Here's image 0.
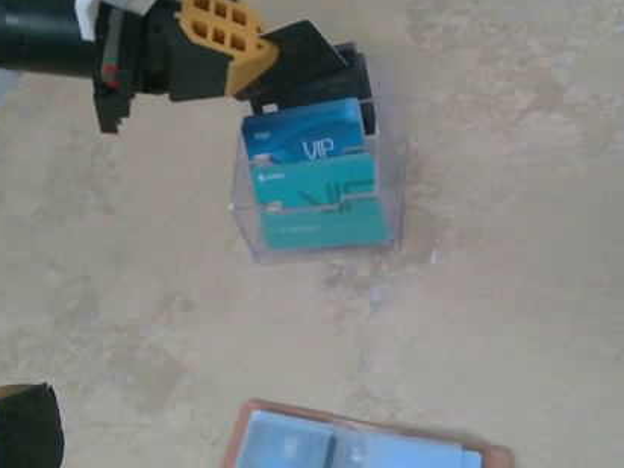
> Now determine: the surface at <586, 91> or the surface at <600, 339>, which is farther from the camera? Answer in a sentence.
It's the surface at <586, 91>.
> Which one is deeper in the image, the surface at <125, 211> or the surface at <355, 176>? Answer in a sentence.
My answer is the surface at <125, 211>.
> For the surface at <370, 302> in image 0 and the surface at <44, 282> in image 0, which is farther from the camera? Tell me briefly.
The surface at <44, 282> in image 0.
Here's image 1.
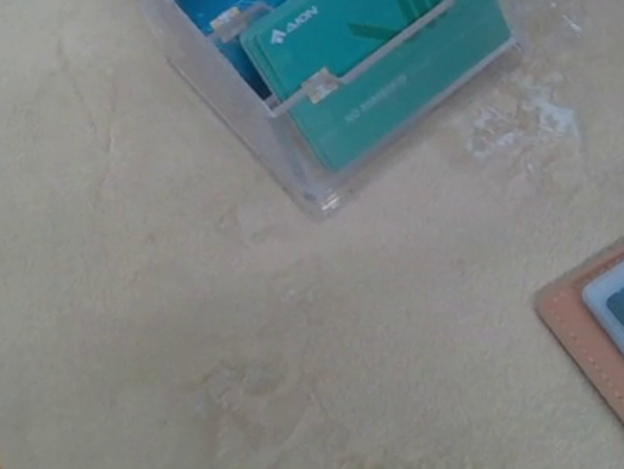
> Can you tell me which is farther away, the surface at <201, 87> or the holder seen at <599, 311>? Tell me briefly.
The surface at <201, 87>, by depth.
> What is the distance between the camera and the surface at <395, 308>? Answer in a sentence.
I'd say 0.22 m.
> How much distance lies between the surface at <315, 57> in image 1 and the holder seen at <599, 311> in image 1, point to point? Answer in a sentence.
I get 0.12 m.
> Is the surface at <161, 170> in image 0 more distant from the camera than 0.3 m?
yes
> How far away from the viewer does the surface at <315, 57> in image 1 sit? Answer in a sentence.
It's roughly 0.22 m from the lens.
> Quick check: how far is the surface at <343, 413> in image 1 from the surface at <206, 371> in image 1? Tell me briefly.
Approximately 0.05 m.
